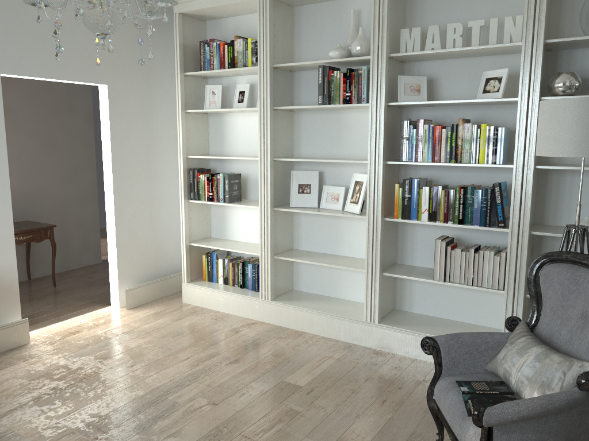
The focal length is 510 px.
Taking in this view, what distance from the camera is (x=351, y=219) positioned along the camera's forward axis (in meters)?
4.20

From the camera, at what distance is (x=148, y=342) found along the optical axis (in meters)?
3.91

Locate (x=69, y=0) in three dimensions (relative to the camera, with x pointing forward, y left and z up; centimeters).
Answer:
(402, 178, 174)

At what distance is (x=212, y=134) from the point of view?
4892 millimetres

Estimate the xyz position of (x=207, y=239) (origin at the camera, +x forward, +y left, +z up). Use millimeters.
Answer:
(4980, 845, -183)

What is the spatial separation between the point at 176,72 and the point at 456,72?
239cm

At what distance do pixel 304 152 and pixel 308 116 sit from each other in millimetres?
300

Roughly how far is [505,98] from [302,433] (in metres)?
2.31

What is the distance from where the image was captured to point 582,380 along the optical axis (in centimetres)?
192

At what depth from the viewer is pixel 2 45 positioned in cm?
363

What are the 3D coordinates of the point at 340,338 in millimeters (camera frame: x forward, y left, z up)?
(3953, -359, -916)

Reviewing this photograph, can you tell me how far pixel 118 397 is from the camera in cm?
309

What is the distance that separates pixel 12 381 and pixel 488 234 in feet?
11.0

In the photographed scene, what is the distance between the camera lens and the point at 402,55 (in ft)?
11.4

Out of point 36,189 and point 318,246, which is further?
point 36,189

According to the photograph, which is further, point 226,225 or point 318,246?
point 226,225

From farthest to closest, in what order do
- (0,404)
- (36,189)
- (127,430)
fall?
(36,189) > (0,404) > (127,430)

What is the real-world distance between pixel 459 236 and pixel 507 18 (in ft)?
4.91

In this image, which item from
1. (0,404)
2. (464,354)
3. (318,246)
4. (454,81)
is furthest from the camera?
(318,246)

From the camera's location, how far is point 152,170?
4.89 m

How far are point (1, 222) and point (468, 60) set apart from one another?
354 centimetres

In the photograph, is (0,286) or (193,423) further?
(0,286)

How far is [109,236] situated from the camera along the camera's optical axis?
4640mm
